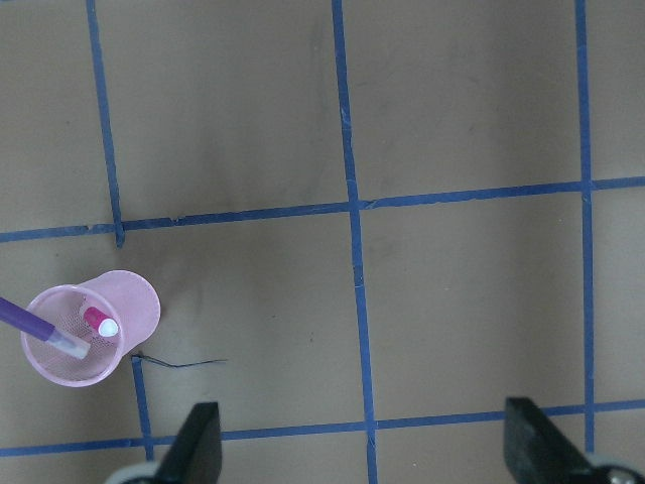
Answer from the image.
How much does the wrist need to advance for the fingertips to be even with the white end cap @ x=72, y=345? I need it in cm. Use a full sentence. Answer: Looking down the gripper's axis, the fingertips are behind the white end cap @ x=72, y=345 by 23.7 cm.
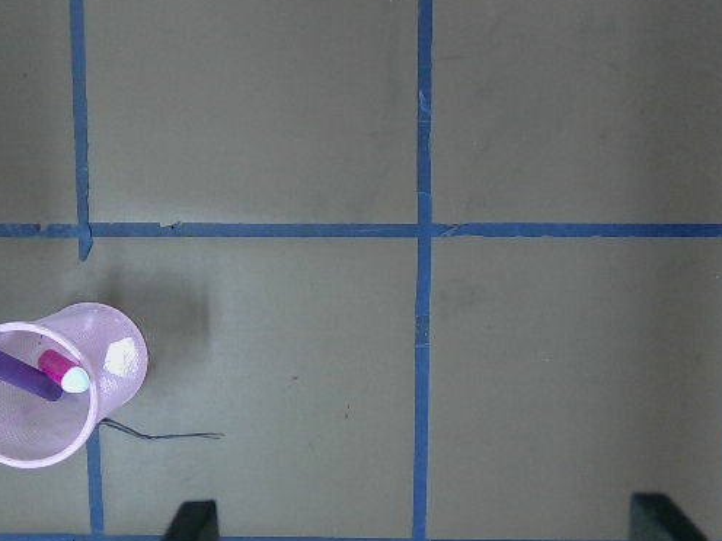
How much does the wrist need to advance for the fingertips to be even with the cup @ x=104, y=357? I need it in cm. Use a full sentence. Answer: Looking down the gripper's axis, the fingertips are behind the cup @ x=104, y=357 by 28.0 cm.
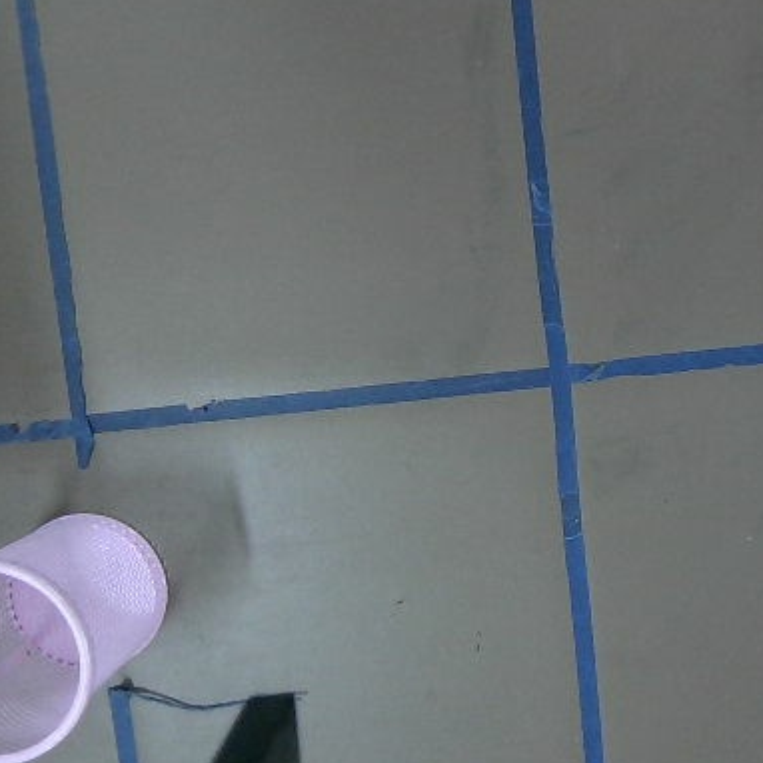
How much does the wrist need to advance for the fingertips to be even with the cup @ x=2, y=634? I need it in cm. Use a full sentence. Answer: Looking down the gripper's axis, the fingertips are behind the cup @ x=2, y=634 by 28.6 cm.
